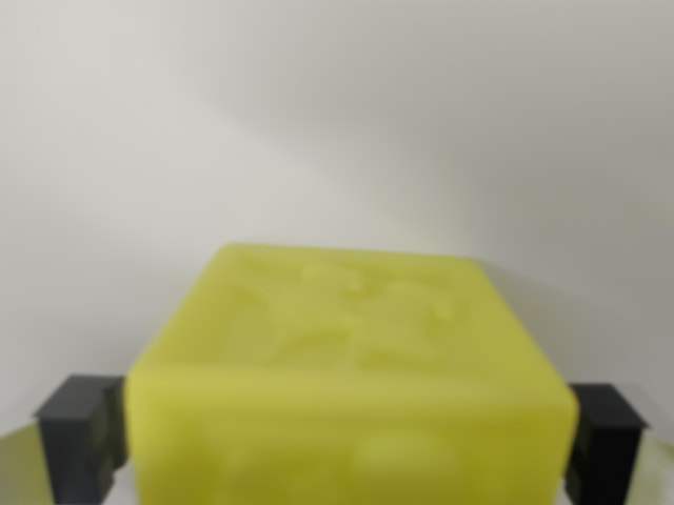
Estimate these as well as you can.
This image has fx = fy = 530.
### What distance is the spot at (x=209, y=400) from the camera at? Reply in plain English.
Around 6.5 cm.

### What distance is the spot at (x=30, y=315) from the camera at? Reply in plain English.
Around 11.7 cm.

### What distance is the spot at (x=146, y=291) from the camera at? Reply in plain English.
Around 11.5 cm.

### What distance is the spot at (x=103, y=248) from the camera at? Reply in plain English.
Around 11.3 cm.

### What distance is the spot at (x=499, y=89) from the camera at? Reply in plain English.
Around 10.3 cm.

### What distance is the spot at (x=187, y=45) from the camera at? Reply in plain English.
Around 10.1 cm.

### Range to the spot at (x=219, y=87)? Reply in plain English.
Around 10.4 cm.

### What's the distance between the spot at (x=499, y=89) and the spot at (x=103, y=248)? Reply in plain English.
Somewhere around 8.7 cm.

